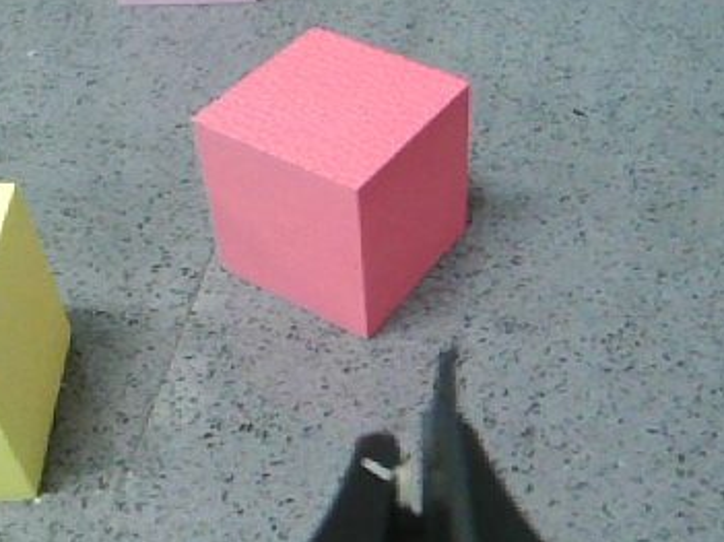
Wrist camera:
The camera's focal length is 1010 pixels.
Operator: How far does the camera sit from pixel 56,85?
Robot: roughly 42.0 cm
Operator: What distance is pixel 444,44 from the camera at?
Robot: roughly 43.1 cm
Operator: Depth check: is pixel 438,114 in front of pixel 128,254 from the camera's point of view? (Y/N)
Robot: Y
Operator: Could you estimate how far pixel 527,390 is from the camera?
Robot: roughly 29.7 cm
